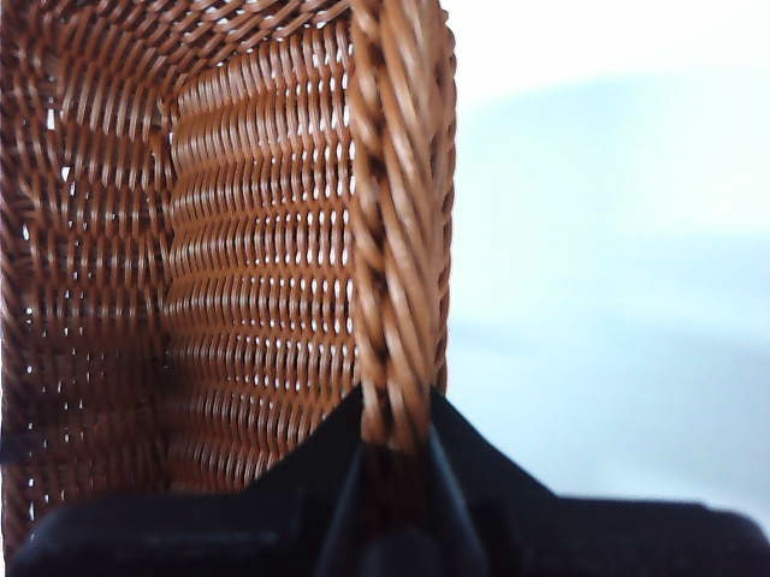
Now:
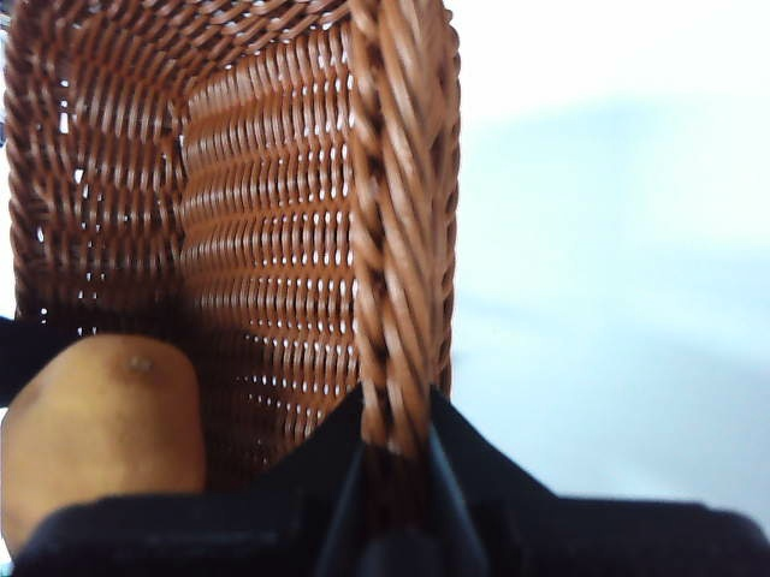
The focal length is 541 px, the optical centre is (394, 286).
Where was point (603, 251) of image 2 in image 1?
[482, 263]
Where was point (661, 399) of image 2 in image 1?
[536, 388]
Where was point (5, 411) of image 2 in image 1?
out of view
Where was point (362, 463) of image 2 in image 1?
on the gripper
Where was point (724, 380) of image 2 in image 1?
[585, 365]
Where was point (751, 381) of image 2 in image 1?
[606, 364]
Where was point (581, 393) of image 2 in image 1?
[472, 391]
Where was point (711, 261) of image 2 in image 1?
[568, 262]
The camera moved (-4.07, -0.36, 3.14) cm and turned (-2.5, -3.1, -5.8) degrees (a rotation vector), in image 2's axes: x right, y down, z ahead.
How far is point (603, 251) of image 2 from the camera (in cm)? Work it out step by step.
In image 1: (482, 263)
Lens distortion: small
Corrected for the turn = (482, 263) rotated by (2.5, 3.1, 5.8) degrees = (516, 250)
Disparity in x = 516 − 603 = -87 px
Pixels from centre = 516 − 394 = 122 px
Depth = (focal length × move right − pixels from centre × move ahead) / disparity = (541 × (-4.07) − 122 × 3.14) / (-87) = (-2201.87 − 383.08) / (-87) = -2584.95 / (-87) = 29.7 cm
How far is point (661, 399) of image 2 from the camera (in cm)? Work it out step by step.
In image 1: (536, 388)
Lens distortion: small
Corrected for the turn = (536, 388) rotated by (2.5, 3.1, 5.8) degrees = (556, 381)
Disparity in x = 556 − 661 = -105 px
Pixels from centre = 556 − 394 = 162 px
Depth = (focal length × move right − pixels from centre × move ahead) / disparity = (541 × (-4.07) − 162 × 3.14) / (-105) = (-2201.87 − 508.68) / (-105) = -2710.55 / (-105) = 25.8 cm
